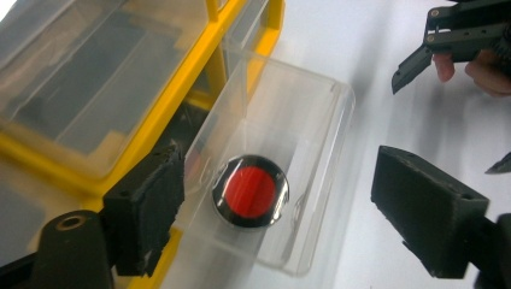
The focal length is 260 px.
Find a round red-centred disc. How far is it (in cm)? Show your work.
Location: (251, 184)
Edge pixels: (239, 214), (262, 168)
Apparent size = sqrt((262 - 239)^2 + (214 - 168)^2) = 51 px
Real size ≈ 4.2 cm
Depth = focal length * real size / apparent size = 260 * 4.2 / 51 = 21.4 cm
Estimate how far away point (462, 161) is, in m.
0.26
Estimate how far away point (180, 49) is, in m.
0.14
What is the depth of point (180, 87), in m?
0.14
